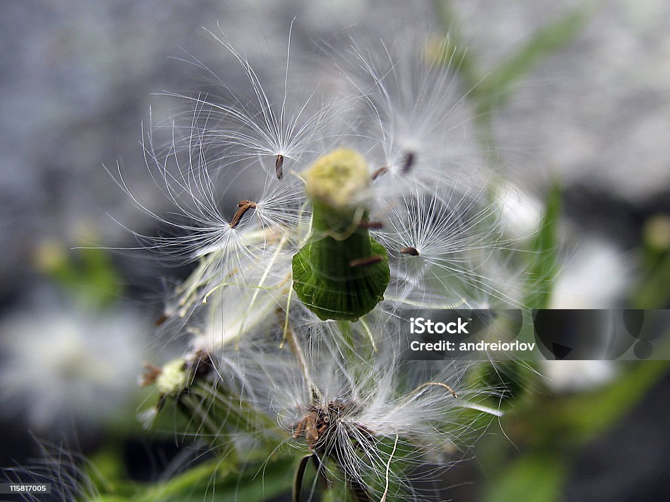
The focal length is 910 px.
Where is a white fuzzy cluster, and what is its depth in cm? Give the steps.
Pixel: (305, 130)
Endpoints: (137, 199), (496, 175)
Size in pixels = sqrt((496 - 137)^2 + (199 - 175)^2) = 360 px
Actual size: about 1.9 cm
Depth = focal length * actual size / size in pixels = 910 * 1.9 / 360 = 4.8 cm
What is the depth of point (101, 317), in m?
0.07
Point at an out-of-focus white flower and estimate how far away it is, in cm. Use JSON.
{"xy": [592, 277], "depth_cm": 7.2}
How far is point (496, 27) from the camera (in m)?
0.08
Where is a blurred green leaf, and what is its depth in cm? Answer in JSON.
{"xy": [545, 251], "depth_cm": 5.5}
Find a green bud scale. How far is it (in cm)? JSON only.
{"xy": [339, 242], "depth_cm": 3.8}
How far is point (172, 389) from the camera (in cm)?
4.7
